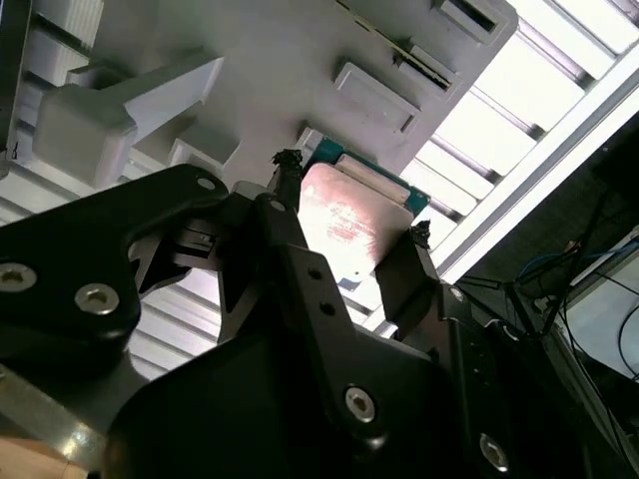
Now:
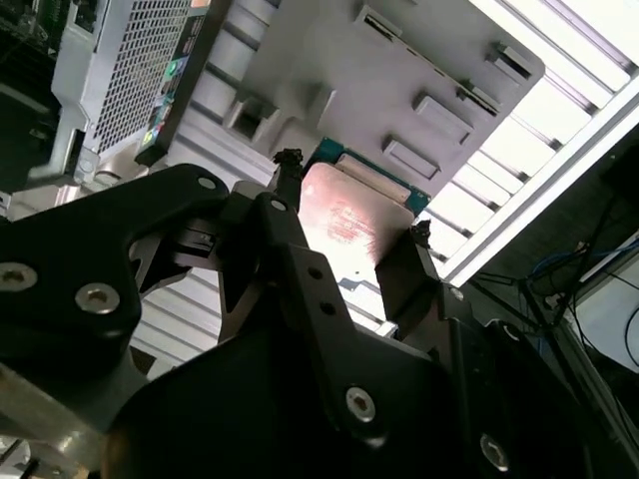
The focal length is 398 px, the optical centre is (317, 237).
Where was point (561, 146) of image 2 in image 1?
[544, 133]
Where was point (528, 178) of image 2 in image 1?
[501, 176]
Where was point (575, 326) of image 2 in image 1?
[565, 331]
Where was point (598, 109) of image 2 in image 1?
[594, 80]
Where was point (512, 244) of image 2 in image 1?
[499, 244]
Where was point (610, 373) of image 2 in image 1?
[600, 377]
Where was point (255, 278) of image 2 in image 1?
on the gripper
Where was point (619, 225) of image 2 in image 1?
[612, 222]
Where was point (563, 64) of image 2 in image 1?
[545, 14]
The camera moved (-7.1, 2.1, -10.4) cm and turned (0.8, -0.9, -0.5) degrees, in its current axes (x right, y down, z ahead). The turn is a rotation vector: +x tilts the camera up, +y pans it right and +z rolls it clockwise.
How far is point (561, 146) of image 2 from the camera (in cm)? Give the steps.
Same point in image 1: (544, 133)
Lens distortion: small
Without the rotation = (544, 133) rotated by (-0.8, 0.9, 0.5) degrees = (552, 140)
Parallax in x = 552 − 561 = -9 px, too small to triangulate
Estimated depth ≈ 37.2 cm
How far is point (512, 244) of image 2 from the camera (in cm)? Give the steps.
Same point in image 1: (499, 244)
Lens distortion: small
Without the rotation = (499, 244) rotated by (-0.8, 0.9, 0.5) degrees = (507, 251)
Parallax in y = 251 − 244 = 7 px, too small to triangulate
Estimated depth ≈ 137.7 cm
